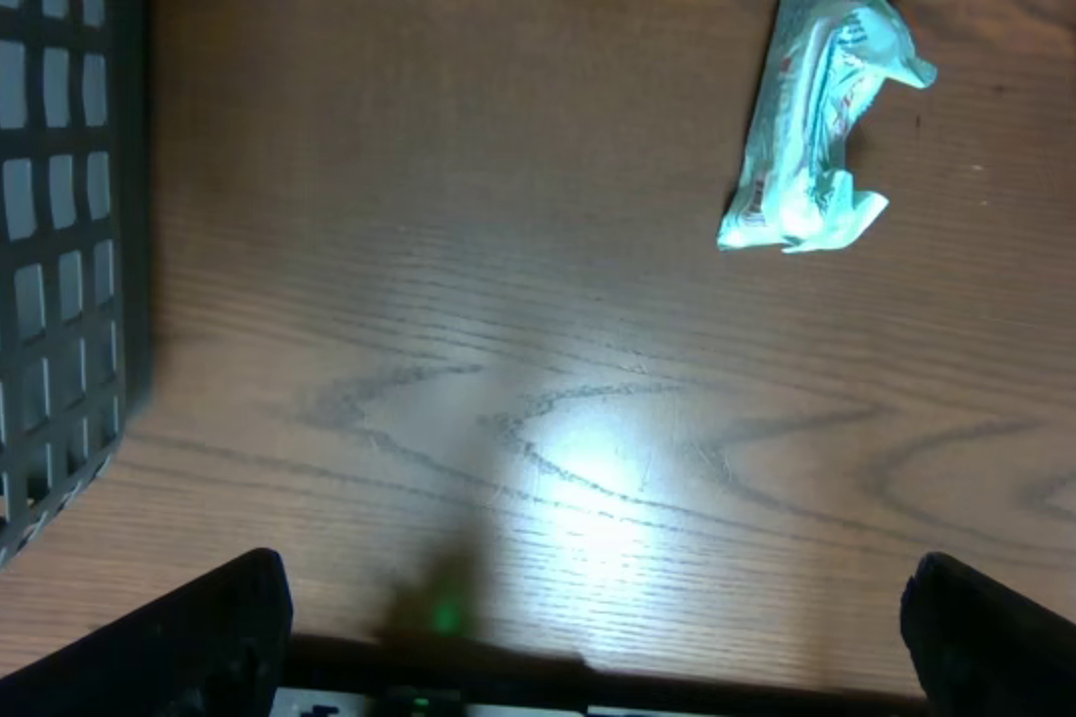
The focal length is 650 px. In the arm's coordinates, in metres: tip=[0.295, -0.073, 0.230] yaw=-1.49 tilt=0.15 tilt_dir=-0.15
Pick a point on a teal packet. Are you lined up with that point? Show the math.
Teal packet: at (841, 46)
Where the gripper would land: (576, 280)
Offset right in the picture: about 0.101 m
Offset up in the picture: about 0.102 m
Picture right, in the arm's axes = (cos(yaw), sin(yaw)) = (cos(-1.49), sin(-1.49)) = (0.081, -0.997)
Picture up, in the arm's axes = (-sin(yaw), cos(yaw)) = (0.997, 0.081)
Move = offset right * picture right + offset up * picture up = 0.101 * (0.081, -0.997) + 0.102 * (0.997, 0.081) = (0.110, -0.092) m
Goal = tip + move = (0.295, -0.073) + (0.110, -0.092) = (0.405, -0.165) m
Length of the move = sqrt(0.110^2 + (-0.092)^2) = 0.143 m
Lined up (within 0.02 m)? 0.143 >= 0.02, so no
